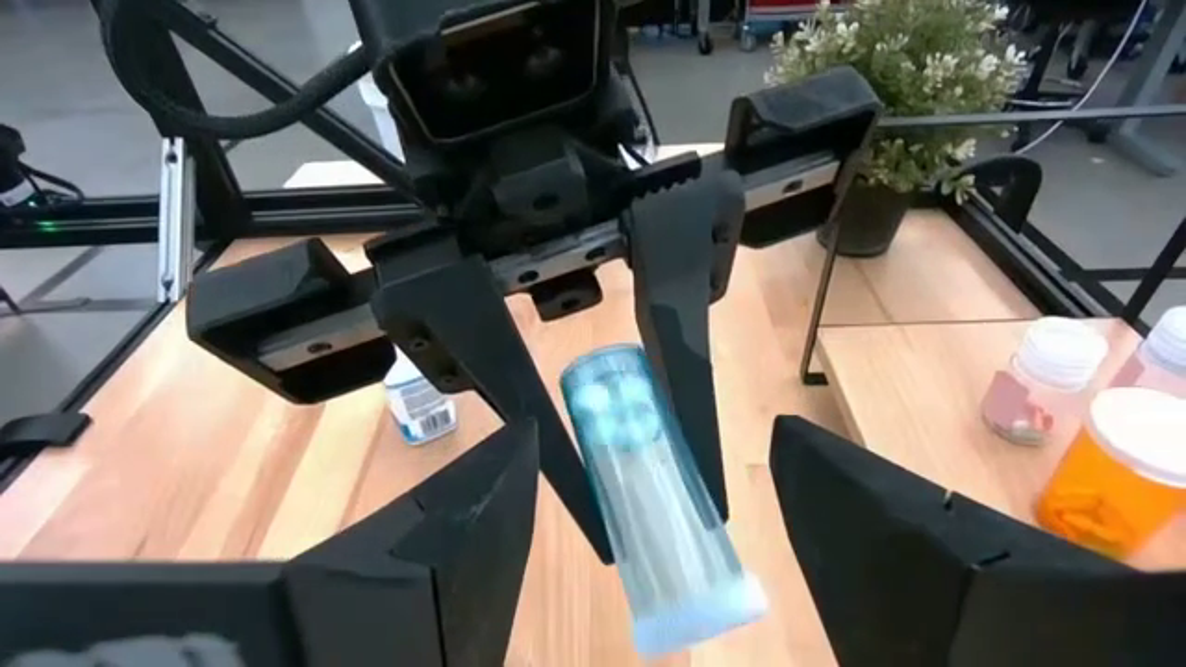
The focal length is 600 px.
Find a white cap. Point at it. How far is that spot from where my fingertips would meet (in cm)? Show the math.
Where the fingertips would meet: pixel (653, 437), depth ≈ 10.9 cm
White cap: pixel (1064, 345), depth ≈ 27.8 cm
Ahead = object depth - fingertip depth = 27.8 - 10.9 = 16.9 cm
Right of the fingertips ≈ 20.9 cm
Down from the fingertips ≈ -1.4 cm
Straight-line distance = √(ahead² + right² + down²) = √(16.9² + 20.9² + (-1.4)²) = 26.9 cm
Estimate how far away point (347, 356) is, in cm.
18.3
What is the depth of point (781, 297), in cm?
49.1
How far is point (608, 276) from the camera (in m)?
0.525
